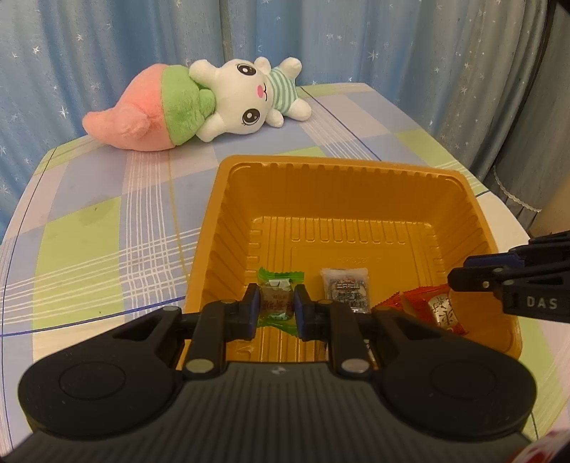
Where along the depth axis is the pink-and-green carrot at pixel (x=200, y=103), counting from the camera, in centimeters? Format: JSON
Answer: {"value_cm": 33.6}
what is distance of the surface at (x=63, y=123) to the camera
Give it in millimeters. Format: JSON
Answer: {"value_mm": 439}
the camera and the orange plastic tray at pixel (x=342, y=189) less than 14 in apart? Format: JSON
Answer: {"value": true}
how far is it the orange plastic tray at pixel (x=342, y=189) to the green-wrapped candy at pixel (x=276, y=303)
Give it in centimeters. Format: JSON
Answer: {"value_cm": 16.4}
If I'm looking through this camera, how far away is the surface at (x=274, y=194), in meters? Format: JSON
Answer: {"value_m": 0.277}
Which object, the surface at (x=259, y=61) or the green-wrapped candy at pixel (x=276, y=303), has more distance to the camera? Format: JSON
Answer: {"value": "surface at (x=259, y=61)"}
